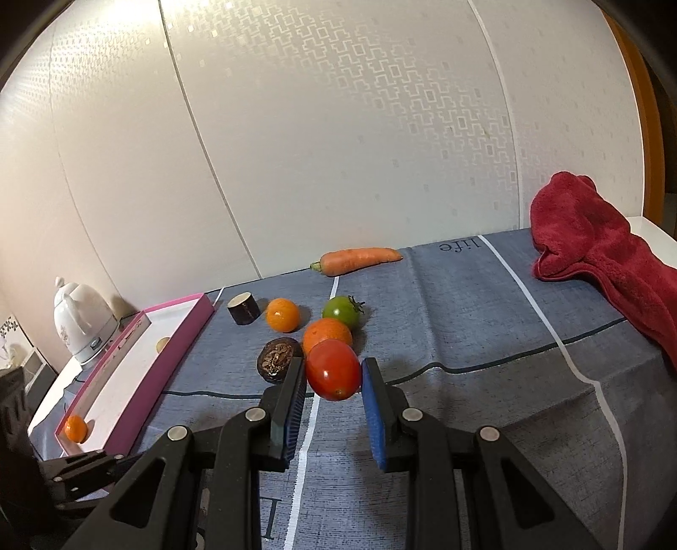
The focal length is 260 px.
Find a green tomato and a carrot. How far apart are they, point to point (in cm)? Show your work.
Green tomato: at (340, 312), depth ≈ 21.6 cm
Carrot: at (355, 259), depth ≈ 30.9 cm
Offset across the image ≈ 6.1 cm
Depth offset = 30.9 − 21.6 = 9.3 cm
Straight-line distance = √(offset across the image² + depth offset²) = √(6.1² + 9.3²) = 11.1 cm
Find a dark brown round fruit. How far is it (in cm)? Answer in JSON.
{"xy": [277, 360], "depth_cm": 19.9}
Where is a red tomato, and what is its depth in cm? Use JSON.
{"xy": [332, 369], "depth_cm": 11.0}
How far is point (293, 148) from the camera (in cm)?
27.4
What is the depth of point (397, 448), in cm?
6.7
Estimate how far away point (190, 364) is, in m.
0.261
